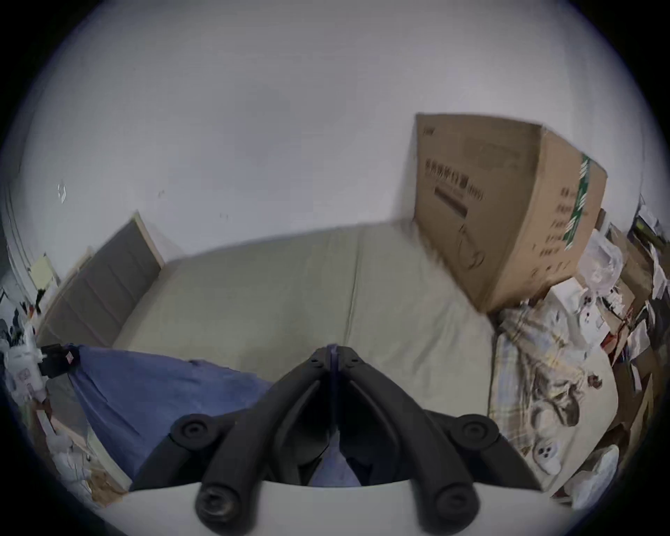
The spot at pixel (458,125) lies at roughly 15.7 in from the camera.
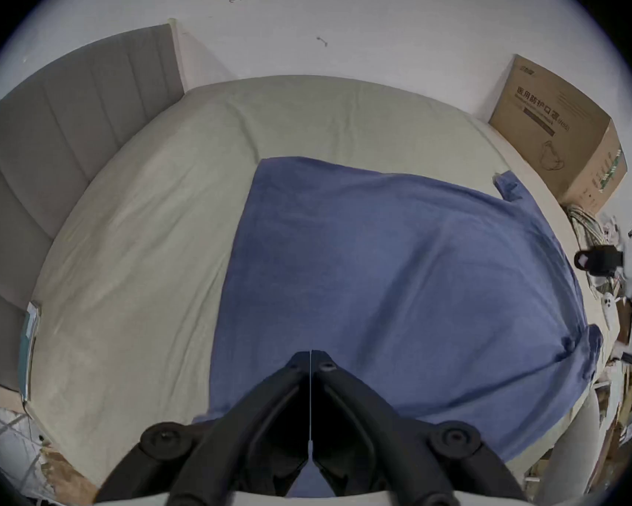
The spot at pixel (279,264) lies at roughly 7.6 in from the camera.
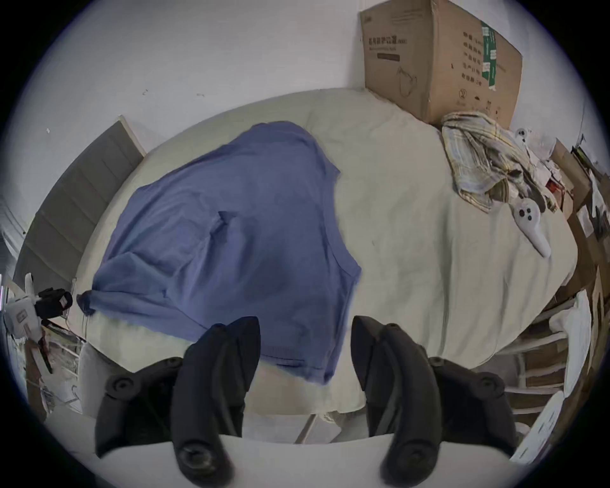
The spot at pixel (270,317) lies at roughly 7.3 in from the camera.
